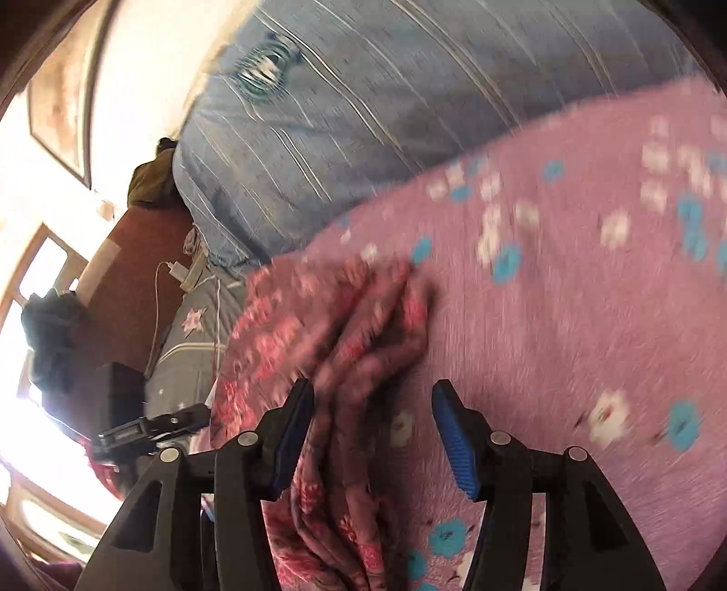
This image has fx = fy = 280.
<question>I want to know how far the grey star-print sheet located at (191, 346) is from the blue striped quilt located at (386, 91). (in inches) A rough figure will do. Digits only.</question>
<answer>25</answer>
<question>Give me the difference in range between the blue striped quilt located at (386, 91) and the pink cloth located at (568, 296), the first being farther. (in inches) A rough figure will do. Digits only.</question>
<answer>7</answer>
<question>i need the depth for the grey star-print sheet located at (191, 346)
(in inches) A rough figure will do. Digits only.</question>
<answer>22</answer>
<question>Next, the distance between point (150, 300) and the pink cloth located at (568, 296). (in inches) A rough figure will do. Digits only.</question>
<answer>35</answer>
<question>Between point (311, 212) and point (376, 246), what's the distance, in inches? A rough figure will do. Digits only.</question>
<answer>10</answer>
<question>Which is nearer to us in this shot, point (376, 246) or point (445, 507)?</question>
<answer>point (445, 507)</answer>
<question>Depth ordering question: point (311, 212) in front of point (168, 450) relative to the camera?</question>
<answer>Nope</answer>
